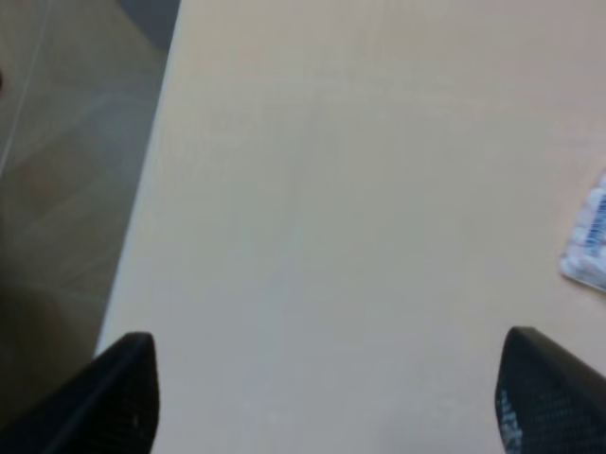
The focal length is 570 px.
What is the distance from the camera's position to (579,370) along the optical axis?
0.331 ft

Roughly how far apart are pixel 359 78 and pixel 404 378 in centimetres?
18.8

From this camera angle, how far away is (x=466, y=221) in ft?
1.11

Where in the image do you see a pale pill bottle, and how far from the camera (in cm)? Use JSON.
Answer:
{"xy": [588, 242], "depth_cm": 30.0}

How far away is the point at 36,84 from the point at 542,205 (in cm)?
127.9

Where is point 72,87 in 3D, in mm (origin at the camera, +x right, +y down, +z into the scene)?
(-529, -322, 1303)

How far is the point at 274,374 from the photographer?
13.25 inches

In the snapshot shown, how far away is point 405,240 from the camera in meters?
0.34

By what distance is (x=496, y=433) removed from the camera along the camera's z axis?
31.1 cm

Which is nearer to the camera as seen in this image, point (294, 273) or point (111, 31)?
point (294, 273)

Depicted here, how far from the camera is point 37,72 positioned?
1.32 m

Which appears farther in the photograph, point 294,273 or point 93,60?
point 93,60

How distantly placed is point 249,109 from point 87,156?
0.98 metres

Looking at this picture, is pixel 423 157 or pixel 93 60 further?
pixel 93 60

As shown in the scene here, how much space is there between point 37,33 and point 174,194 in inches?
47.20

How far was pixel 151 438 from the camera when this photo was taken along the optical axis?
0.12 m

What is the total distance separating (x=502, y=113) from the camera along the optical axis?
34.8 cm

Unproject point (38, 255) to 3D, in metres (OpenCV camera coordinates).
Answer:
(-0.567, 0.054, 1.219)
